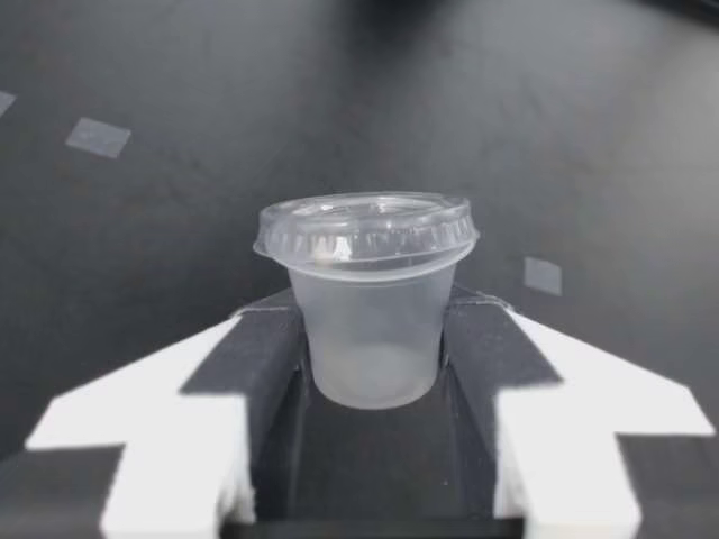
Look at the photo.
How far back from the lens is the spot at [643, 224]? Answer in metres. 0.390 metres.
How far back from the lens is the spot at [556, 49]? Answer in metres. 0.470 metres.
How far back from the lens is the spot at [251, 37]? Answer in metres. 0.395 metres.
